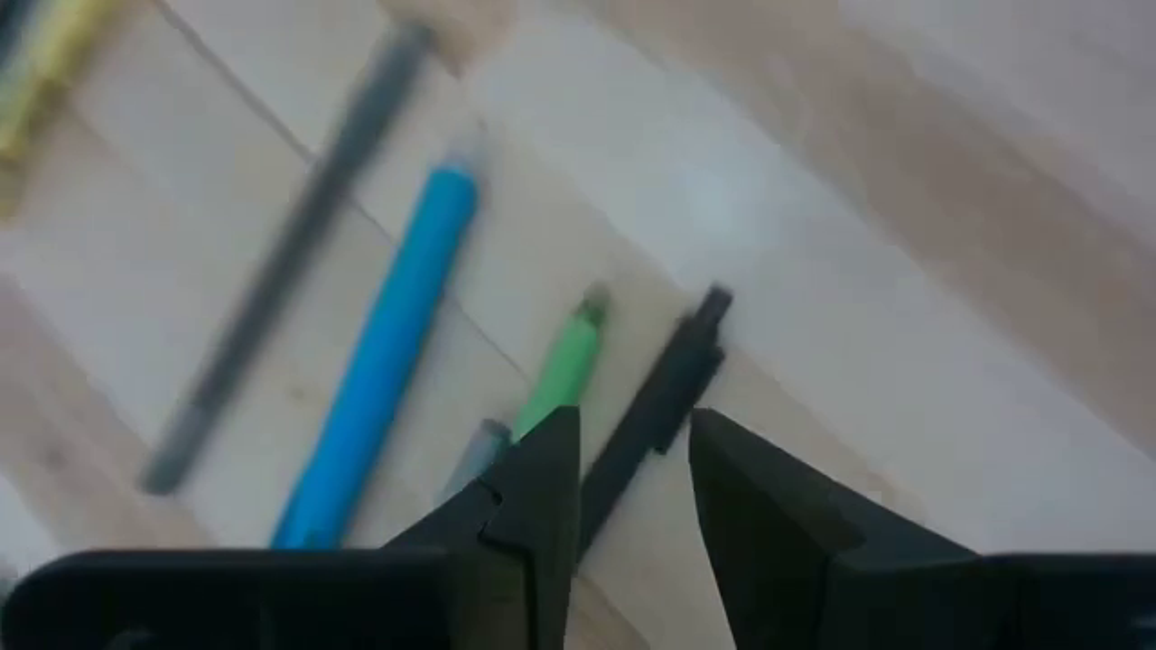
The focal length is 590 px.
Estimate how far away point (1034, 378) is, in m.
0.135
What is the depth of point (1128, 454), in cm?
13.0
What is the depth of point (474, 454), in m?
0.153
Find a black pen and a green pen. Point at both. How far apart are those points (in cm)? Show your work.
Black pen: at (667, 390), depth ≈ 14.5 cm
Green pen: at (562, 362), depth ≈ 14.9 cm
Gap in the image plane ≈ 2.7 cm
Depth gap = 14.9 − 14.5 = 0.4 cm
Distance = √(gap in the image plane² + depth gap²) = √(2.7² + 0.4²) = 2.7 cm
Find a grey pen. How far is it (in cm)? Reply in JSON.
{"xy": [289, 253], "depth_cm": 16.5}
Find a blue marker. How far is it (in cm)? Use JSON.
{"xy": [389, 352], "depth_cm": 14.8}
